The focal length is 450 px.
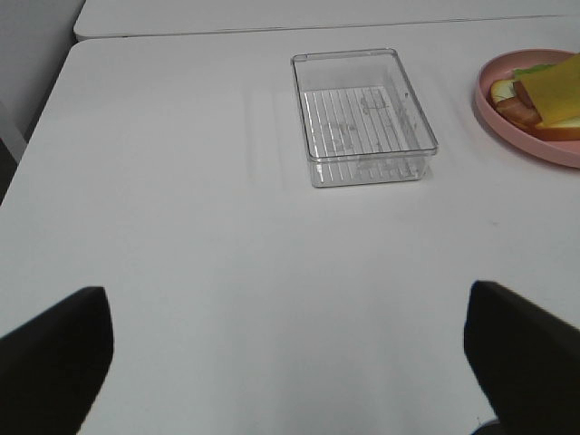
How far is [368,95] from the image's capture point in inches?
23.02

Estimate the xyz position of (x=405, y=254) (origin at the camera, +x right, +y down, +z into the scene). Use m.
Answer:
(0.110, 0.053, 0.421)

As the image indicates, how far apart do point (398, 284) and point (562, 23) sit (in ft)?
1.804

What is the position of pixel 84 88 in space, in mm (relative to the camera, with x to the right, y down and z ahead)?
(-272, -146, 604)

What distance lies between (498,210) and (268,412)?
295 mm

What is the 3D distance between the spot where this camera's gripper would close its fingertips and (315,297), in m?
0.277

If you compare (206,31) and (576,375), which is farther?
(206,31)

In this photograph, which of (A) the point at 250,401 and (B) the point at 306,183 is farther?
(B) the point at 306,183

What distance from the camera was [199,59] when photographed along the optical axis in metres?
0.645

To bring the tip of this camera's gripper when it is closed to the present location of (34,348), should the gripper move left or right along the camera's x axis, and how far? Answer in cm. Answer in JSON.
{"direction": "left", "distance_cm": 4.8}

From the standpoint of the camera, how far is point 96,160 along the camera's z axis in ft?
1.678

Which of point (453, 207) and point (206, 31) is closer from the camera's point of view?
point (453, 207)

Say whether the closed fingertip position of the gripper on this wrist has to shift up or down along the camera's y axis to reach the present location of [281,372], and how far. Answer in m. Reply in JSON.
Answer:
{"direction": "down", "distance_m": 0.104}

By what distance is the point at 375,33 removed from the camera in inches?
26.88

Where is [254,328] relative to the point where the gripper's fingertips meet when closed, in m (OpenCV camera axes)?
(-0.028, 0.078, 0.253)

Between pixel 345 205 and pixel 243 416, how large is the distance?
22.2cm

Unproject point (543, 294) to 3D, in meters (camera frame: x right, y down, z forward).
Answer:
(0.220, 0.083, 0.390)

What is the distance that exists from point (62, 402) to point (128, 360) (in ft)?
0.944

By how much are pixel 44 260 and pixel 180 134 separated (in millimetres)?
204

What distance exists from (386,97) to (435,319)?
1.016ft

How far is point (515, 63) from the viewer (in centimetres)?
59.3

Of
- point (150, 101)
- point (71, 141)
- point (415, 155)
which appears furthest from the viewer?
point (150, 101)

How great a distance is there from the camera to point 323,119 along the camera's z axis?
1.827 feet

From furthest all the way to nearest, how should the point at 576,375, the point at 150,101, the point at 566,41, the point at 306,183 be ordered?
1. the point at 566,41
2. the point at 150,101
3. the point at 306,183
4. the point at 576,375

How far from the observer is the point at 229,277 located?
0.407m

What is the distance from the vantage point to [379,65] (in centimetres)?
57.8

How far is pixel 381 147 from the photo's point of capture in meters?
0.520
